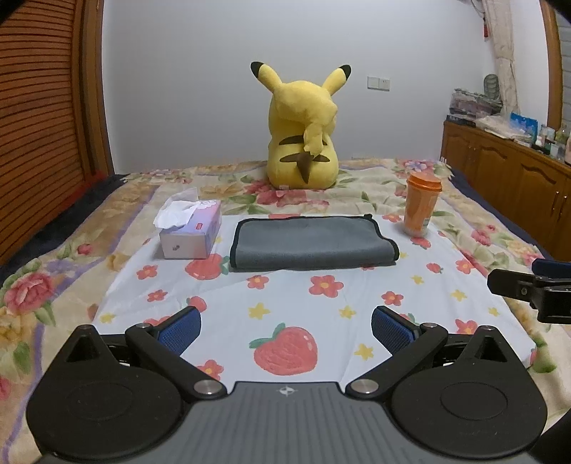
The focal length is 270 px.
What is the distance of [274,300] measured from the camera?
0.380 meters

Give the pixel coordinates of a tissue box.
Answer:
(191, 227)

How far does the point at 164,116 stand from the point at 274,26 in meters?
0.951

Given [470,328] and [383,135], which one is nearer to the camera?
[470,328]

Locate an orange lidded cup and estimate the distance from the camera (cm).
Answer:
(421, 203), 50.6 cm

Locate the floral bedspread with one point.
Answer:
(43, 293)

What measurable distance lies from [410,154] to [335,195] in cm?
139.2

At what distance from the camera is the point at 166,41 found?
4.026 feet

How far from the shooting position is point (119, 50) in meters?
1.182

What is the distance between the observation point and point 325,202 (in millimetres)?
741

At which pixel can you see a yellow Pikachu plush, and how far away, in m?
(303,132), 0.746 m

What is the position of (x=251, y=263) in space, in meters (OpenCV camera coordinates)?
(-0.060, 0.027, 0.435)

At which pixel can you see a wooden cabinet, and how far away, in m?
[507, 171], 1.085 m

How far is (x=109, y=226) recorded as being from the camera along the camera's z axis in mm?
569

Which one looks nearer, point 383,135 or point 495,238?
point 495,238

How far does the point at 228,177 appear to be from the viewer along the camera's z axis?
0.945 m

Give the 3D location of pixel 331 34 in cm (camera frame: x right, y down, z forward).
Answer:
(27.9, -139.4, 131.6)

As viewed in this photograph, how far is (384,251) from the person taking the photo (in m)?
0.452

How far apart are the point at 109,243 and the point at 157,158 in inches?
55.63

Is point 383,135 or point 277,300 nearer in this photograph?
point 277,300

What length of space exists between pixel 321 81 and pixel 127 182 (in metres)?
1.352

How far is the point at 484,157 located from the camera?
127.1 cm
